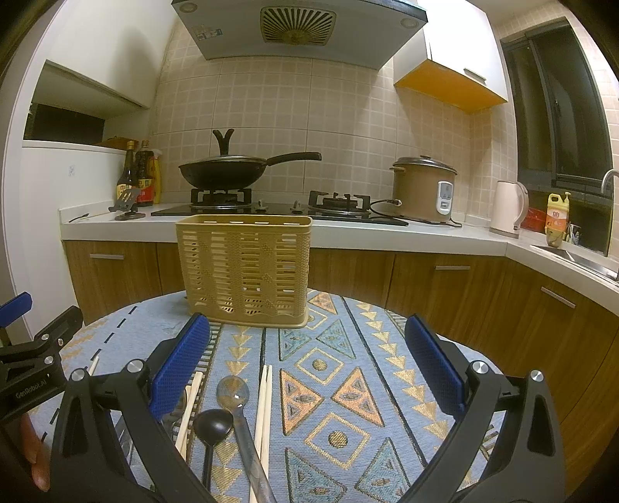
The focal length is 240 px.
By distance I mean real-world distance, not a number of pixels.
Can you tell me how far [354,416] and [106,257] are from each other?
0.67 m

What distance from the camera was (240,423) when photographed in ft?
0.54

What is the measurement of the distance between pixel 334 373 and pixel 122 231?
1.868 feet

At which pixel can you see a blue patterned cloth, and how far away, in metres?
(348, 387), 0.218 metres

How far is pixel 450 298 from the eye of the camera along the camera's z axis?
632 mm

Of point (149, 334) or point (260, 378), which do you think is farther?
point (149, 334)

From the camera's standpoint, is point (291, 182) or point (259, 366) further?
point (291, 182)

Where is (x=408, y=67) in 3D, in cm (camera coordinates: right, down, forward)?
(46.5, -85.6, 78.8)

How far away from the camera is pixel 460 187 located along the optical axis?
114.2 centimetres

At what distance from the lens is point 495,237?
65.6 cm

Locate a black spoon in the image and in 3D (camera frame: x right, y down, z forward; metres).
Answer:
[212,423], at (-0.081, 0.146, 0.151)

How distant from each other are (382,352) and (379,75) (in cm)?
125.2

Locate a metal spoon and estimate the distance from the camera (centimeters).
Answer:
(232, 390), 20.2 centimeters

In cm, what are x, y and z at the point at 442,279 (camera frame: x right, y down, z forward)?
(38.6, 8.0, 60.6)

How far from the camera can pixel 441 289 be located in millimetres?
617

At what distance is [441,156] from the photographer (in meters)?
1.08

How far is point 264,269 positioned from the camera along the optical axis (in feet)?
0.96

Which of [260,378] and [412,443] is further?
[260,378]

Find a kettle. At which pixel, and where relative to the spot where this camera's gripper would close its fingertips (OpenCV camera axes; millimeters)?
[508, 209], offset (841, -216, 596)

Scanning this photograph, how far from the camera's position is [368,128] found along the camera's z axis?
3.321 ft

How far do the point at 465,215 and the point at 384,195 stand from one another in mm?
568

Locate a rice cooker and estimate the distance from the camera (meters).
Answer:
[423,189], 0.771 meters
